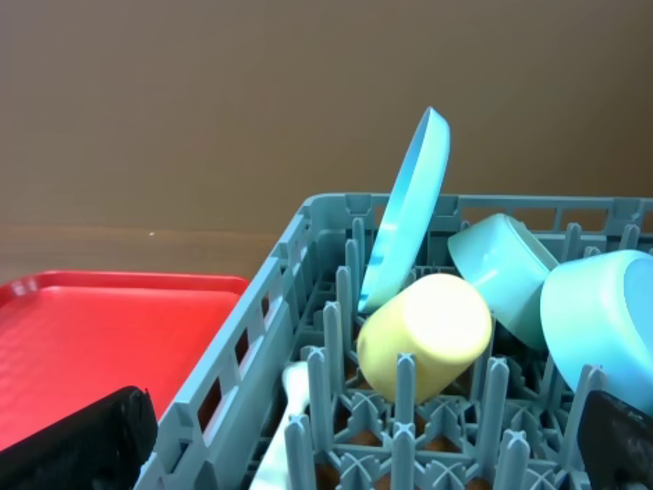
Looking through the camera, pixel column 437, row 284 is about 28.1 cm away.
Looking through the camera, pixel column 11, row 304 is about 52.2 cm away.
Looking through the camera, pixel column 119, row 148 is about 66.2 cm away.
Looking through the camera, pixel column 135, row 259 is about 61.4 cm away.
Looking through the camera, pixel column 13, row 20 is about 61.6 cm away.
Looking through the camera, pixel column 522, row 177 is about 56.4 cm away.
